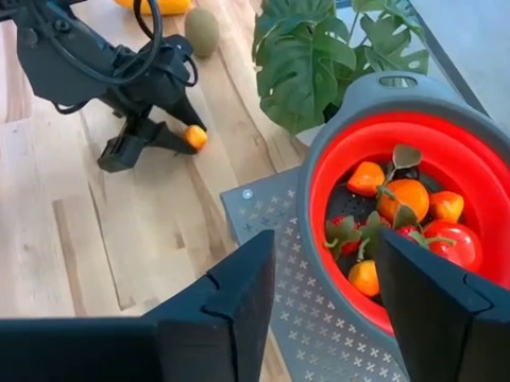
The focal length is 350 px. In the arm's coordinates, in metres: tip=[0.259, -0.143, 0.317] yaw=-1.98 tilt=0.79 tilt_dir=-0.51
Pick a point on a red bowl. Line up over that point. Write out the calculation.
Red bowl: pixel (465, 166)
Spot straight below the gripper: (287, 308)
Error right in the picture ≈ 0.152 m
Error up in the picture ≈ 0.118 m
Picture right, in the arm's axes = (cos(yaw), sin(yaw)) = (cos(-1.98), sin(-1.98)) = (-0.398, -0.917)
Picture up, in the arm's axes = (-sin(yaw), cos(yaw)) = (0.917, -0.398)
Move = error right * picture right + error up * picture up = 0.152 * (-0.398, -0.917) + 0.118 * (0.917, -0.398) = (0.048, -0.186) m
New position = tip + move = (0.259, -0.143) + (0.048, -0.186) = (0.307, -0.329) m
Distance to move = sqrt(0.048^2 + (-0.186)^2) = 0.192 m
Lined up to begin with (within 0.02 m)? 0.192 >= 0.02, so no
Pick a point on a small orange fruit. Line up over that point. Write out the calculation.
Small orange fruit: pixel (409, 190)
Spot straight below the gripper: (287, 308)
Error right in the picture ≈ 0.101 m
Error up in the picture ≈ 0.095 m
Picture right, in the arm's axes = (cos(yaw), sin(yaw)) = (cos(-1.98), sin(-1.98)) = (-0.398, -0.917)
Picture up, in the arm's axes = (-sin(yaw), cos(yaw)) = (0.917, -0.398)
Move = error right * picture right + error up * picture up = 0.101 * (-0.398, -0.917) + 0.095 * (0.917, -0.398) = (0.047, -0.130) m
New position = tip + move = (0.259, -0.143) + (0.047, -0.130) = (0.306, -0.273) m
Distance to move = sqrt(0.047^2 + (-0.130)^2) = 0.138 m
Lined up to begin with (within 0.02 m)? 0.138 >= 0.02, so no
